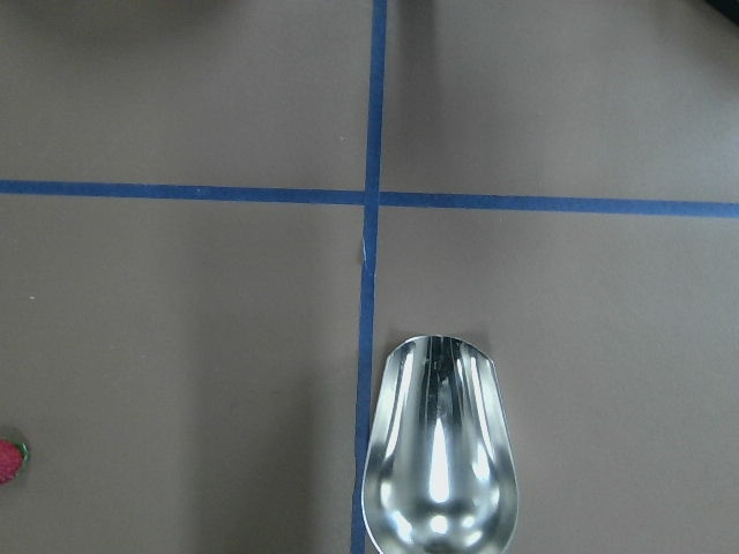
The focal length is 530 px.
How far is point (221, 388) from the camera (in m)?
0.377
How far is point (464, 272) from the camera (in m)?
0.372
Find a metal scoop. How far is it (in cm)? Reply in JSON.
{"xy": [440, 493], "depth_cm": 34.5}
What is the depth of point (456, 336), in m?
0.371
